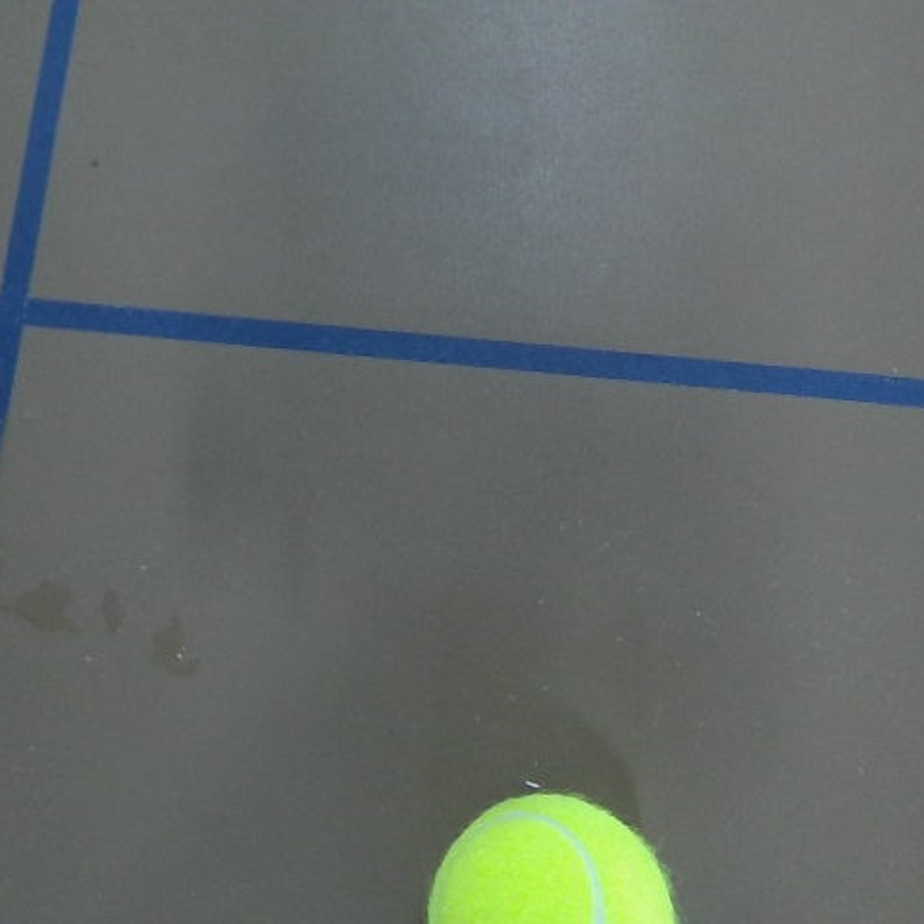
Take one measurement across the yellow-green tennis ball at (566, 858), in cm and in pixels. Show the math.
Actual size ~ 6.0 cm
Edges: (443, 858), (655, 858)
Size in pixels = 655 - 443 = 212 px
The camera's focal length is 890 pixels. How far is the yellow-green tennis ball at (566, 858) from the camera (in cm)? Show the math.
Distance from the camera = focal length * actual size / size in pixels = 890 * 6.0 / 212 = 25.2 cm
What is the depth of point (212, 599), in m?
0.302
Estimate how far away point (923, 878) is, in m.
0.292
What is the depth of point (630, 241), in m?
0.317
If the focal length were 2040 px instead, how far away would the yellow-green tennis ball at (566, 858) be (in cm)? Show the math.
Distance from the camera = focal length * actual size / size in pixels = 2040 * 6.0 / 212 = 57.7 cm
